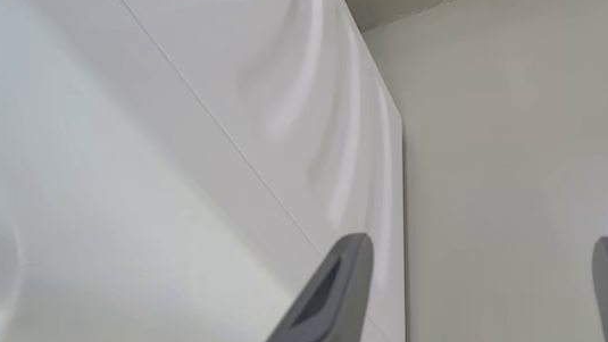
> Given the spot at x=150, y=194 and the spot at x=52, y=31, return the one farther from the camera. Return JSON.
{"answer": "spot at x=150, y=194"}
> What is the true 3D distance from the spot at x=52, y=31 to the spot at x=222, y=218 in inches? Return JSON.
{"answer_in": 5}
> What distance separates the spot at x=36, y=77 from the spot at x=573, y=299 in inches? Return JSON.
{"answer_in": 16}
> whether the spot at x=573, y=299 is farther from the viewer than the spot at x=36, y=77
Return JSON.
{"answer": true}
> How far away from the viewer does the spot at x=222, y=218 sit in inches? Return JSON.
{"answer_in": 13}
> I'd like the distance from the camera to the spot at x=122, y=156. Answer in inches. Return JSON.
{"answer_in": 12}
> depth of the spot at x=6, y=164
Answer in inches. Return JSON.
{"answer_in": 12}
